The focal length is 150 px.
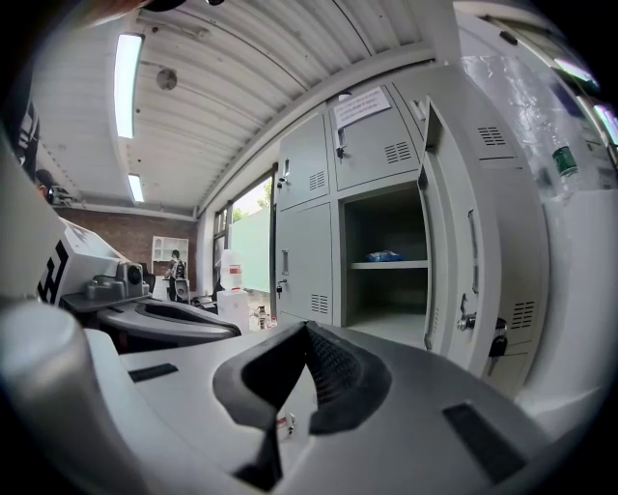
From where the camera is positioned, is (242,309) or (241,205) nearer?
(242,309)

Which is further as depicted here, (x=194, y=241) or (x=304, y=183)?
(x=194, y=241)

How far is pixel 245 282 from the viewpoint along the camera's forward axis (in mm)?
2361

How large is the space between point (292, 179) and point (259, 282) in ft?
6.011

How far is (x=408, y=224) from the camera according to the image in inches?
25.45

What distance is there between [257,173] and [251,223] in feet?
2.681

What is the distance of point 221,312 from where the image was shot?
1.454 metres

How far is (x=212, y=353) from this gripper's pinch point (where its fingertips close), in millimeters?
67

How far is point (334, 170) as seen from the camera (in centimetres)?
47.7

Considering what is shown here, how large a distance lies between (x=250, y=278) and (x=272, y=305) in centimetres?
70.3

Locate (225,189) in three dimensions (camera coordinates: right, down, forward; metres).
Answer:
(-1.596, -1.121, 2.445)

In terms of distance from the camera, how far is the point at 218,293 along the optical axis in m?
1.480

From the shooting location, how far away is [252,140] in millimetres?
1683

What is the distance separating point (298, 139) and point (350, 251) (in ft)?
1.905

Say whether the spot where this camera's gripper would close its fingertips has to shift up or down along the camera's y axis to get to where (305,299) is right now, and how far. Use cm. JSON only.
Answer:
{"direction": "down", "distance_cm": 13.5}

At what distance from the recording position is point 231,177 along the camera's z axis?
7.410 ft

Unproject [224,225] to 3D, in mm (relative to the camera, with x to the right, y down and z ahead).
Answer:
(-1938, -507, 3041)

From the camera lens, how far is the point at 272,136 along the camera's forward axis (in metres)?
1.521

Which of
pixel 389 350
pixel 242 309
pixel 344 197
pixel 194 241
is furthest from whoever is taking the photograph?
pixel 194 241

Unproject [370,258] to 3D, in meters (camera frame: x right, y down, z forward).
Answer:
(0.207, 0.036, 0.475)

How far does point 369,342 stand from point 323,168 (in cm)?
56.3

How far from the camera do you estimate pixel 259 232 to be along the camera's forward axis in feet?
6.999

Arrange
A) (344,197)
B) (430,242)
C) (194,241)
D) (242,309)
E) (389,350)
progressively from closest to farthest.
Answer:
(389,350) < (430,242) < (344,197) < (242,309) < (194,241)

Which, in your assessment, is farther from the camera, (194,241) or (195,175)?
(194,241)

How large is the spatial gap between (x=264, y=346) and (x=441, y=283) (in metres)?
0.334

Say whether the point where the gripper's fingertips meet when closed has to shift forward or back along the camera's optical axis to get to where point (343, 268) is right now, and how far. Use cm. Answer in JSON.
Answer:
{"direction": "forward", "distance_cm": 34.2}

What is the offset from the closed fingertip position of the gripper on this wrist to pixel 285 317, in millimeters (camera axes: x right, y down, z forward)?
(-96, 243, 477)
